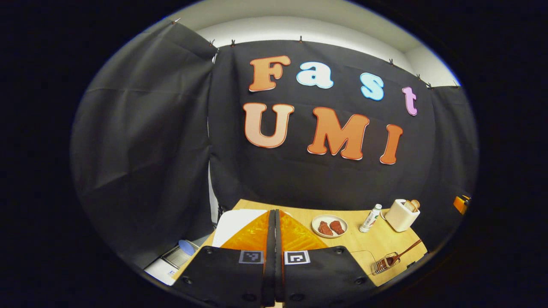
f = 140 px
Q1. From the camera, how far is point x=252, y=90?
A: 1559 mm
B: 758 mm
A1. B

Q2. Can you tell me which is farther away, point x=271, y=61 or point x=289, y=231?
A: point x=271, y=61
B: point x=289, y=231
A2. A

Q3. Give me the range from the camera to point x=274, y=134.
A: 1341 mm
B: 808 mm
A3. B

Q4. From where this photo was taken, how far away is point x=237, y=101?
A: 829 mm
B: 1614 mm
A4. A

Q5. I'd like the distance from the camera to point x=335, y=242.
A: 905 mm
B: 473 mm
C: 1732 mm
A5. B

Q6. What distance is there between point x=252, y=90 and point x=335, y=242?
A: 1578 mm
B: 1059 mm
A6. B

